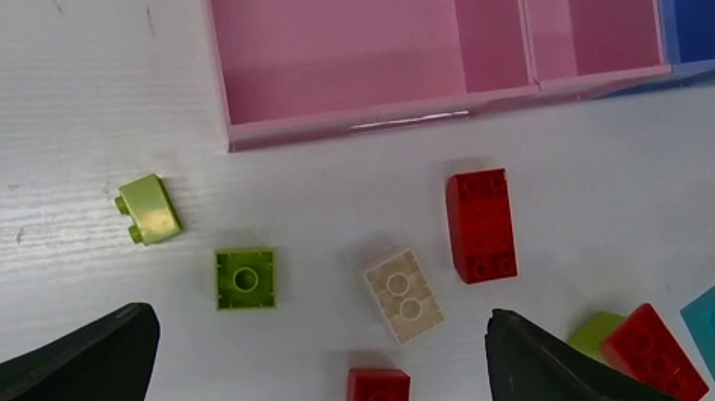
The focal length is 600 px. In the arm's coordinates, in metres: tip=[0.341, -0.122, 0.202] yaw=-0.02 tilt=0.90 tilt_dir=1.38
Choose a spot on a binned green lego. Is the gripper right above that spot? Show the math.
Binned green lego: at (244, 270)
Going straight down, the gripper lands at: (259, 284)
Offset right in the image ≈ -0.008 m
Offset up in the image ≈ 0.008 m
Image right, in the arm's axes = (cos(yaw), sin(yaw)) = (cos(-0.02), sin(-0.02)) = (1.000, -0.020)
Image up, in the arm's axes = (-sin(yaw), cos(yaw)) = (0.020, 1.000)
Move = offset right × image right + offset up × image up = -0.008 × (1.000, -0.020) + 0.008 × (0.020, 1.000) = (-0.008, 0.008) m
Target = tip + move = (0.341, -0.122) + (-0.008, 0.008) = (0.333, -0.114) m
Distance to move = √((-0.008)² + 0.008²) = 0.011 m
Lined up (within 0.02 m)? 0.011 < 0.02, so yes
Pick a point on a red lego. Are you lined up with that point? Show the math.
Red lego: at (477, 195)
Going straight down, the gripper lands at: (259, 284)
Offset right in the image ≈ 0.123 m
Offset up in the image ≈ 0.051 m
Image right, in the arm's axes = (cos(yaw), sin(yaw)) = (cos(-0.02), sin(-0.02)) = (1.000, -0.020)
Image up, in the arm's axes = (-sin(yaw), cos(yaw)) = (0.020, 1.000)
Move = offset right × image right + offset up × image up = 0.123 × (1.000, -0.020) + 0.051 × (0.020, 1.000) = (0.124, 0.049) m
Target = tip + move = (0.341, -0.122) + (0.124, 0.049) = (0.465, -0.073) m
Distance to move = √(0.124² + 0.049²) = 0.133 m
Lined up (within 0.02 m)? 0.133 ≥ 0.02, so no
